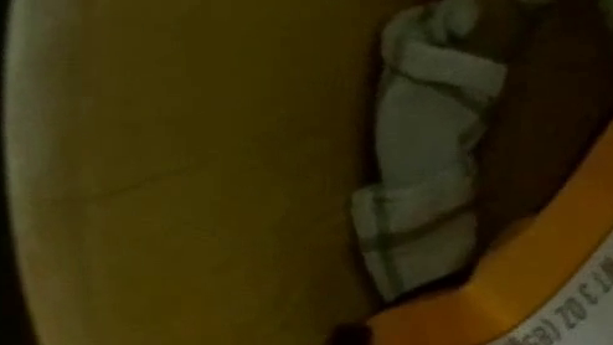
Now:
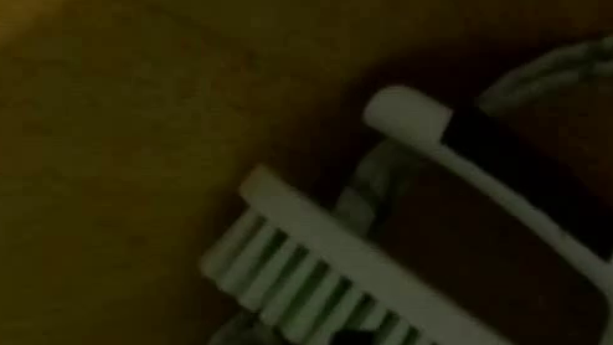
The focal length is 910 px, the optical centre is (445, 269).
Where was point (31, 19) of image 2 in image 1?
out of view
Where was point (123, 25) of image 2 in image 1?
out of view
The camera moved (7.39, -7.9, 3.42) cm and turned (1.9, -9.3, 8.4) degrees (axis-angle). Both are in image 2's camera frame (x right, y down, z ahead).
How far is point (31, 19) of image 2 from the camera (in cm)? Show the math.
In image 1: out of view, so can't triangulate
Depth ≈ 13.6 cm
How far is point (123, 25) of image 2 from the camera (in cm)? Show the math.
In image 1: out of view, so can't triangulate
Depth ≈ 14.9 cm
